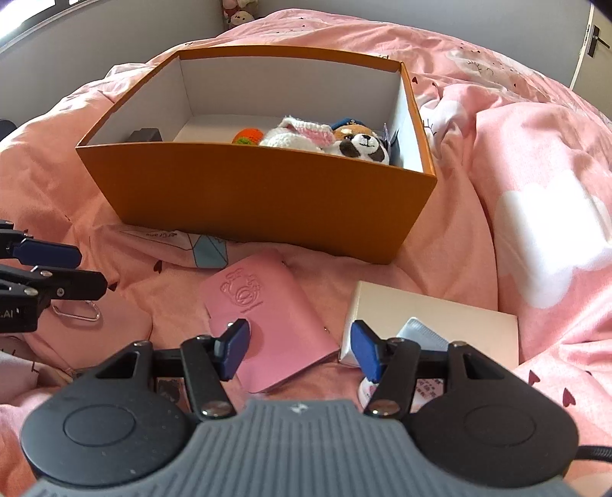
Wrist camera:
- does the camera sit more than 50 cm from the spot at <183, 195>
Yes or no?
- no
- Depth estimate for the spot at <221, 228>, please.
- 0.255 m
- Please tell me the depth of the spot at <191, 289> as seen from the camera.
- 0.247 m
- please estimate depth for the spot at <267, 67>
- 0.306 m
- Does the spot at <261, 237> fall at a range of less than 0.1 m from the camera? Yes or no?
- no
